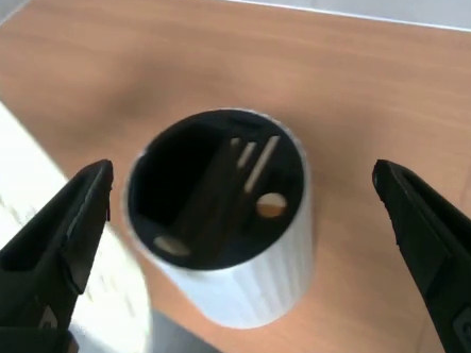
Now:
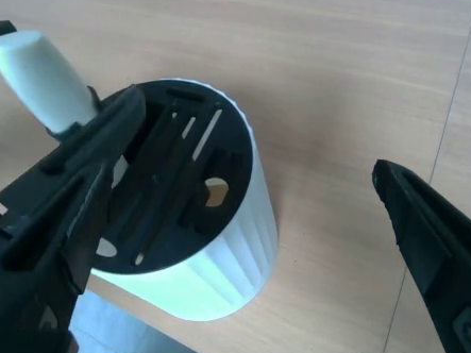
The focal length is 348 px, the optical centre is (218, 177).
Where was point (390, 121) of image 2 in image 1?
[421, 155]
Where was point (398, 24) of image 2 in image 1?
[429, 65]
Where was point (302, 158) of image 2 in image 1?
[336, 185]
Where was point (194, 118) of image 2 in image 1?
[253, 143]
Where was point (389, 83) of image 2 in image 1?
[420, 119]
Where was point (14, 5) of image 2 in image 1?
[74, 35]
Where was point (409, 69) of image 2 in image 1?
[440, 107]
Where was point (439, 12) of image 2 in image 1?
[470, 55]
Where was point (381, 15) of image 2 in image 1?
[413, 56]
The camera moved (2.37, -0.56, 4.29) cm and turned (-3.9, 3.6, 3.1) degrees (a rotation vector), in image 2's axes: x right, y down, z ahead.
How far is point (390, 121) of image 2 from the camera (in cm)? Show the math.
Match in image 1: (421, 155)
Lens distortion: small
Corrected for the turn = (421, 155) rotated by (3.9, -3.6, -3.1) degrees = (392, 122)
Disparity in x = 392 - 390 = 2 px, too small to triangulate
Depth ≈ 44.1 cm
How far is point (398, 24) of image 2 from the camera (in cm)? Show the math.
Match in image 1: (429, 65)
Lens distortion: small
Corrected for the turn = (429, 65) rotated by (3.9, -3.6, -3.1) degrees = (398, 32)
Disparity in y = 32 - 24 = 8 px, too small to triangulate
Depth ≈ 51.5 cm
